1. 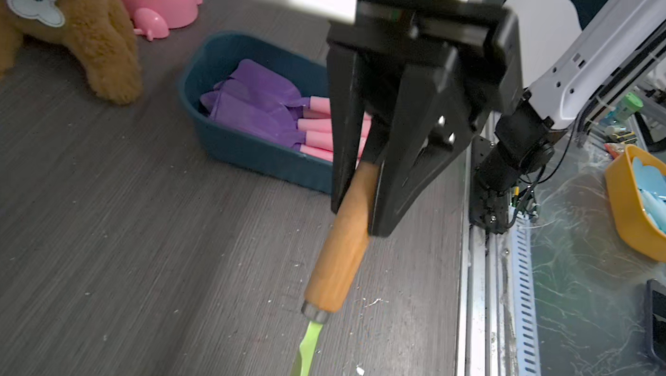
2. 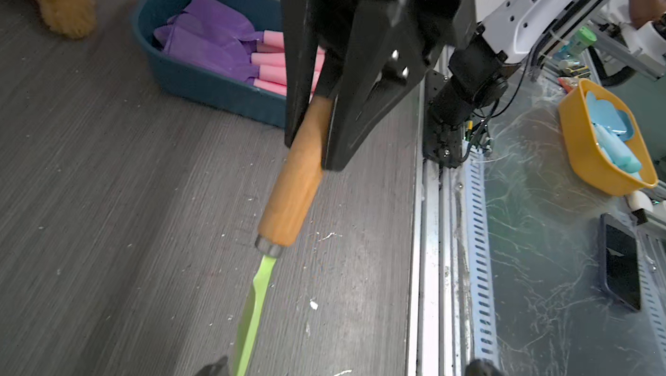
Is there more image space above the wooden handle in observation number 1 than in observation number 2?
yes
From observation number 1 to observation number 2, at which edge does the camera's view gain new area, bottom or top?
bottom
